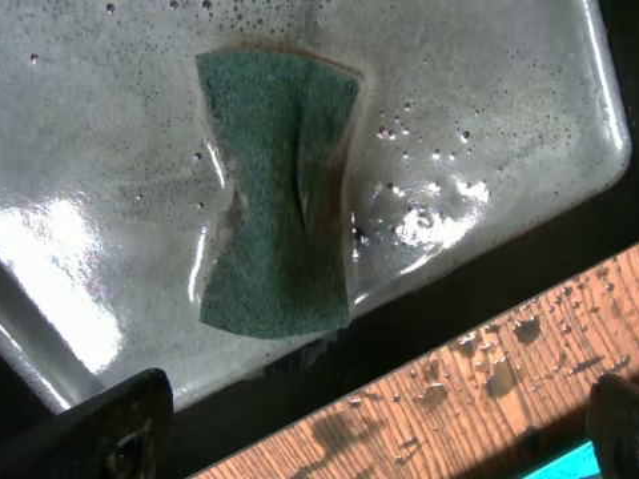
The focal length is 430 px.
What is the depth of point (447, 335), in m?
0.153
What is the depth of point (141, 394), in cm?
8.5
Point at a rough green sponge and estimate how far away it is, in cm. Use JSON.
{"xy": [280, 97], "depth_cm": 12.5}
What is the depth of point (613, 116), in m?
0.175
